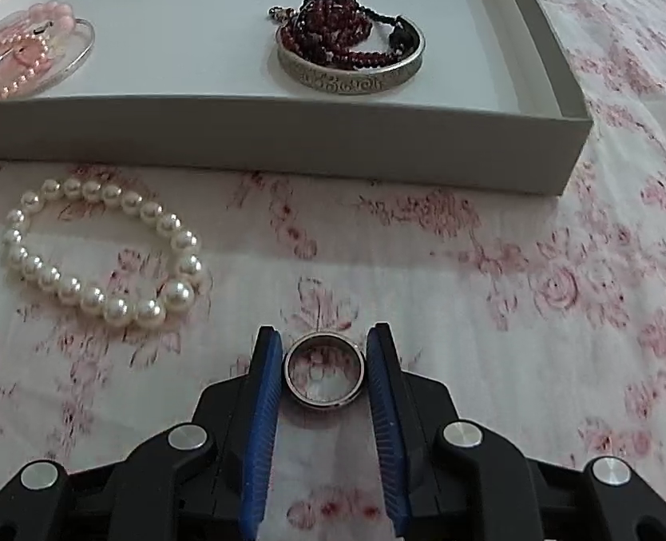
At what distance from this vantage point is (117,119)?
0.496 ft

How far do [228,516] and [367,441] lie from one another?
0.192 feet

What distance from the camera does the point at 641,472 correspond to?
0.110m

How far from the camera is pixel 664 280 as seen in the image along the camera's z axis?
14.4 centimetres

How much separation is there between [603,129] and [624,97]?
38 millimetres

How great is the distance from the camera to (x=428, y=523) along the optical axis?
0.225 ft

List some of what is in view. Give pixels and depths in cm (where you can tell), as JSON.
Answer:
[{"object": "silver ring", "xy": [323, 379]}, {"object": "silver cuff", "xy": [345, 81], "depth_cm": 18.9}, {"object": "tray", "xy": [208, 139], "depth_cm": 15.7}]

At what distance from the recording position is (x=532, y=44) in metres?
0.190

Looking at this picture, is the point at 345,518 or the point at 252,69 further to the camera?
the point at 252,69

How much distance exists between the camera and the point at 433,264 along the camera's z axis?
0.150 meters

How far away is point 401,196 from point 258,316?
0.209ft

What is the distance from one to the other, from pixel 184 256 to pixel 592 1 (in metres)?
0.307

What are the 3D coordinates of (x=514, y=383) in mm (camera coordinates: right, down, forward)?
(50, 32, 128)

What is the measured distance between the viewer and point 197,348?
135 mm

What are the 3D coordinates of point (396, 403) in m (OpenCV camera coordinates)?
(0.012, 0.026, 0.093)

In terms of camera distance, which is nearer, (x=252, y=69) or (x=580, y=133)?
(x=580, y=133)

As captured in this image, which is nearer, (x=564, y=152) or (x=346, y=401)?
(x=346, y=401)

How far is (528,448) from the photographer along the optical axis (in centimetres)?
11.8
